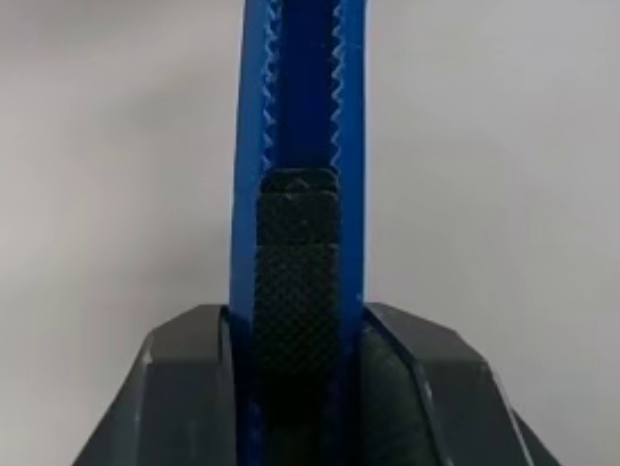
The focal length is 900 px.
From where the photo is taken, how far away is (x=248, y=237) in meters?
0.094

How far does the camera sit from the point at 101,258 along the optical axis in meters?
0.123

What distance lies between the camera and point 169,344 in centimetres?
8.0

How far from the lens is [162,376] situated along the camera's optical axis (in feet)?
0.236

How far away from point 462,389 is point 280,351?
2.1 cm

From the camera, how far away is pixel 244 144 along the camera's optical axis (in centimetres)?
10.0

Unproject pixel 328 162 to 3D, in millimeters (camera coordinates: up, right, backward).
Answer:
(7, 2, -96)

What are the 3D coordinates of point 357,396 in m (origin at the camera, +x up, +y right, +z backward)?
(-0.016, 0.004, -0.086)

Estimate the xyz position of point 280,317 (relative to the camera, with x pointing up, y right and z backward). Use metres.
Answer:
(-0.008, -0.003, -0.089)

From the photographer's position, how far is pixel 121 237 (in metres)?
0.123

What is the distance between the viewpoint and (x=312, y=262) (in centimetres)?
9.1

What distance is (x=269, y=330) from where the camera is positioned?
0.291 ft

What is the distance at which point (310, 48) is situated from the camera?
102 millimetres
